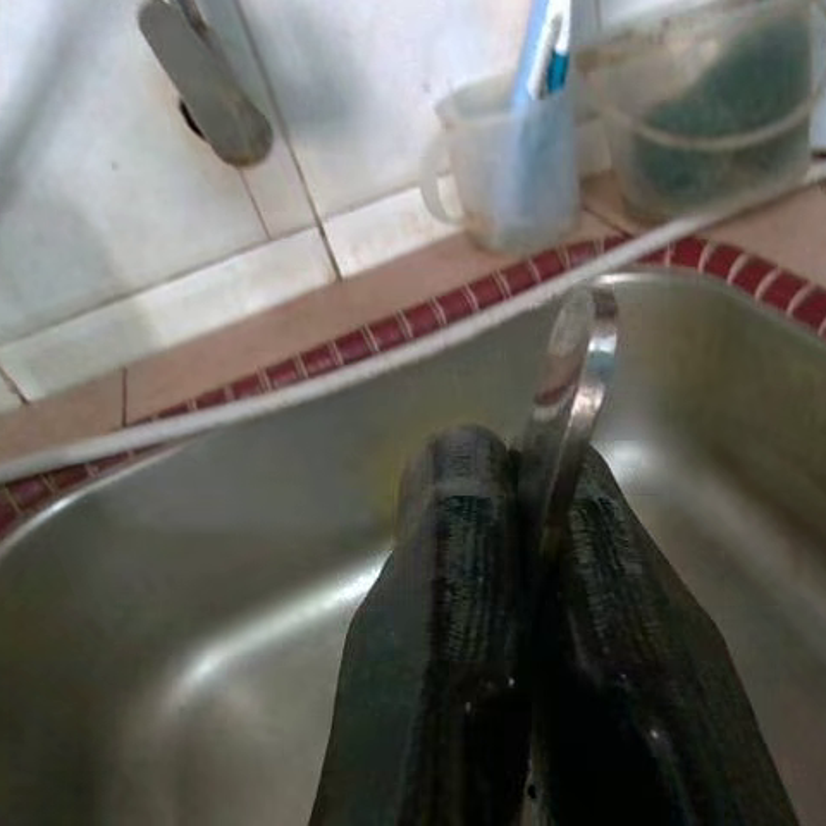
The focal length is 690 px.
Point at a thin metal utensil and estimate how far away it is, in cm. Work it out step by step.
Location: (596, 334)
Edge pixels: (527, 549), (600, 287)
Size in pixels = √((600 − 527)² + (549 − 287)²) = 272 px
Physical size ≈ 2.8 cm
Distance = focal length × physical size ÷ size in pixels = 690 × 2.8 ÷ 272 = 7.1 cm
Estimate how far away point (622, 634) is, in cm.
6.1
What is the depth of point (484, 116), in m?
0.344
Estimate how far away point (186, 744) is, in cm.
36.8
